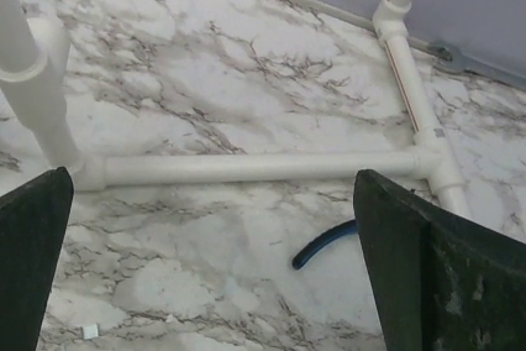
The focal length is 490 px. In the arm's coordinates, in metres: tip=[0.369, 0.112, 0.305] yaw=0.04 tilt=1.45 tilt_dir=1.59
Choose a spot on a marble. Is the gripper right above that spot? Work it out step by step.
Marble: pixel (193, 61)
Going straight down, the gripper lands at: (169, 339)
Offset right in the picture ≈ 0.008 m
Offset up in the picture ≈ 0.280 m
Picture right, in the arm's axes = (cos(yaw), sin(yaw)) = (cos(0.04), sin(0.04)) = (0.999, 0.040)
Picture up, in the arm's axes = (-sin(yaw), cos(yaw)) = (-0.040, 0.999)
Move = offset right × picture right + offset up × picture up = 0.008 × (0.999, 0.040) + 0.280 × (-0.040, 0.999) = (-0.003, 0.280) m
Target = tip + move = (0.369, 0.112) + (-0.003, 0.280) = (0.366, 0.392) m
Distance to move = √((-0.003)² + 0.280²) = 0.280 m
Lined up (within 0.02 m)? 0.280 ≥ 0.02, so no
